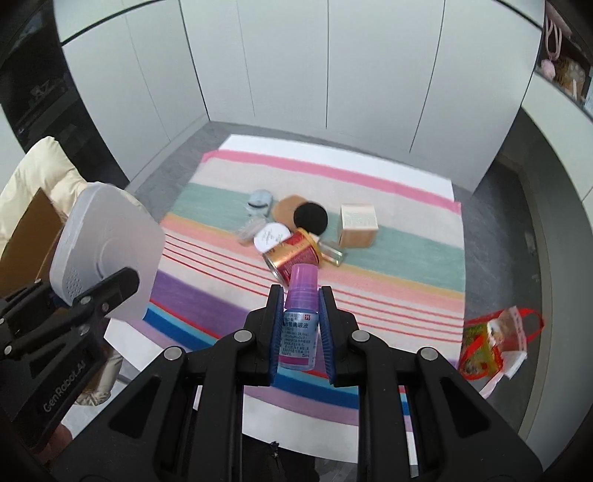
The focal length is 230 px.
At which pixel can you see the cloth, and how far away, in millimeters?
(388, 267), 324 millimeters

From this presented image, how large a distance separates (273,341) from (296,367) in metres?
0.040

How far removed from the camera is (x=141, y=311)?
14.3 centimetres

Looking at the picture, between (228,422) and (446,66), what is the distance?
1.102m

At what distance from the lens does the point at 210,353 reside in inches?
2.78

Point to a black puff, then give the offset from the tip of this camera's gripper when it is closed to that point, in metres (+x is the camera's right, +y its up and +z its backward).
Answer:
(310,218), offset (0.019, 0.060, -0.220)

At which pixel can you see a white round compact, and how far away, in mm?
(271, 237), 343 mm

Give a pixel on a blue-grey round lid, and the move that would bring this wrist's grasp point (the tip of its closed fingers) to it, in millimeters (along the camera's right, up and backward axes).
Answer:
(261, 198), offset (-64, 98, -258)

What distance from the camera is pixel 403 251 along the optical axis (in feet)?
1.100

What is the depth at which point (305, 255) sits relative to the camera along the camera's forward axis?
0.288 metres

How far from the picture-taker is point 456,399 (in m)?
0.043

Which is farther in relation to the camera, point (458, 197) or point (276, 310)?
point (458, 197)

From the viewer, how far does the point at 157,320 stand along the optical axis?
287 mm

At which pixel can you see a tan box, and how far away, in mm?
(357,226), 305 mm

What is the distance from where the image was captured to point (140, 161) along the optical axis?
42.35 inches

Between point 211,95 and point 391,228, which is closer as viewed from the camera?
point 391,228

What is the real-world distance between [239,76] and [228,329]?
1.326 m

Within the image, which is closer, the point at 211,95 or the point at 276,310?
the point at 276,310

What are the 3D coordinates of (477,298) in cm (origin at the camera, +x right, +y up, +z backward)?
(74.6, -26.9, -70.1)

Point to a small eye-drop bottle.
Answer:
[301,326]

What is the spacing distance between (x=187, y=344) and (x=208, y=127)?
5.043 ft

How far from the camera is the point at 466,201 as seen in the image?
3.170ft

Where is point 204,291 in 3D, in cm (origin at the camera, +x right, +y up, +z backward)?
(-13.9, -8.6, -31.5)
